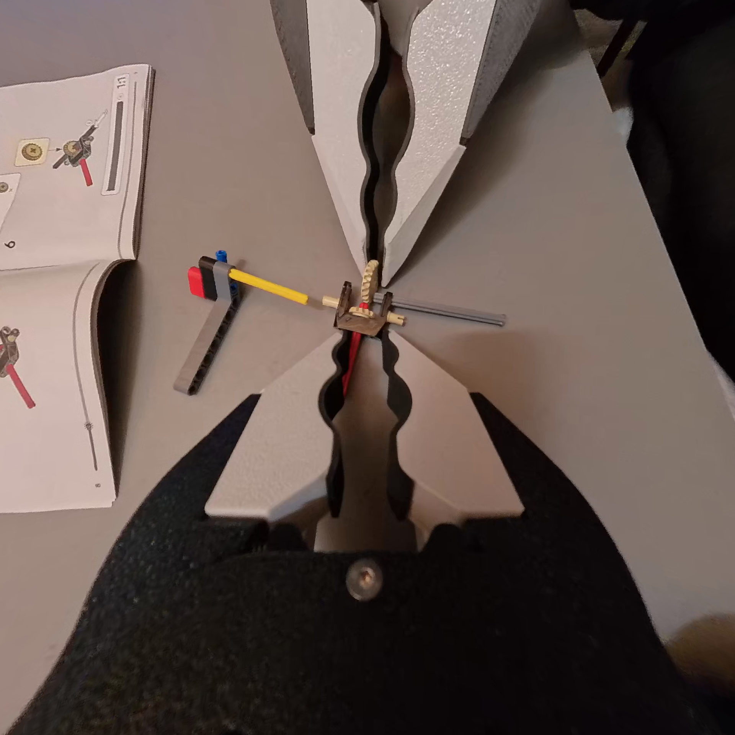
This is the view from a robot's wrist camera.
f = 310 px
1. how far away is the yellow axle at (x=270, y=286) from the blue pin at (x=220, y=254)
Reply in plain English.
Roughly 3.6 cm.
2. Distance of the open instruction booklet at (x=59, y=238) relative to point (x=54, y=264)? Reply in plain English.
roughly 1.5 cm
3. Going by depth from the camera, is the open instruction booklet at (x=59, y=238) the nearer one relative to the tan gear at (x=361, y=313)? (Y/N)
N
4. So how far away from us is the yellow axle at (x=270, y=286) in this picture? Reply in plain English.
About 14.4 cm from the camera.
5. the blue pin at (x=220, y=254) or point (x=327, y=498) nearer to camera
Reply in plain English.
That would be point (x=327, y=498).
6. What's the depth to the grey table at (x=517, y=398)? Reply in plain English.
Around 14.4 cm.
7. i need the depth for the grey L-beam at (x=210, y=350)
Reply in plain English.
15.5 cm or so.
